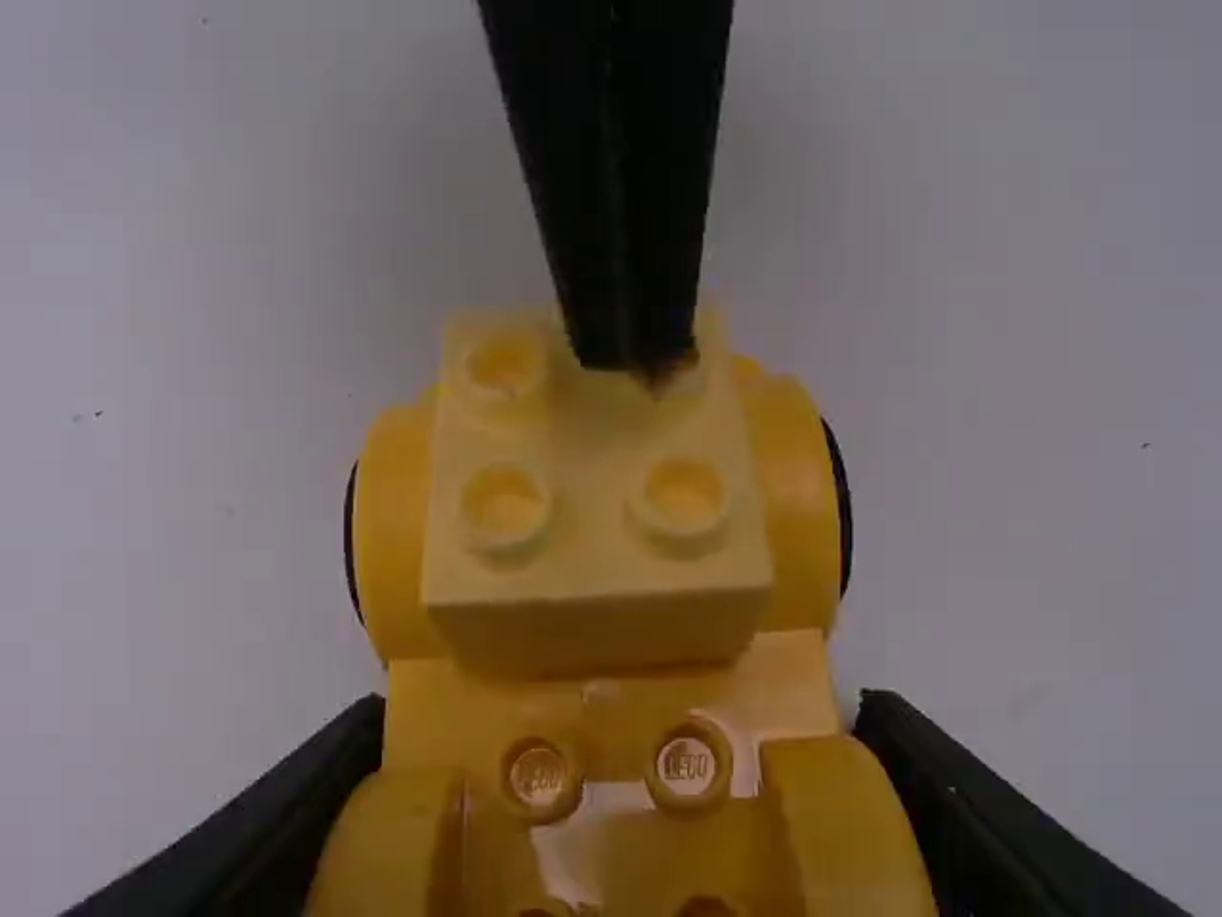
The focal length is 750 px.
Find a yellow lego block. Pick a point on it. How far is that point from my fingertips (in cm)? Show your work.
Where the fingertips would meet: pixel (631, 736), depth: about 9.5 cm
Yellow lego block: pixel (596, 539), depth: about 7.0 cm
Forward = object depth - fingertip depth = 7.0 - 9.5 = -2.5 cm
Right of the fingertips: about -0.3 cm
Down from the fingertips: about -2.8 cm
Distance = sqrt(forward^2 + right^2 + down^2) = sqrt((-2.5)^2 + (-0.3)^2 + (-2.8)^2) = 3.8 cm
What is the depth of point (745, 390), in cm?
9.3
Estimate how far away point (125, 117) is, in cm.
16.6
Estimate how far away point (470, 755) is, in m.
0.079
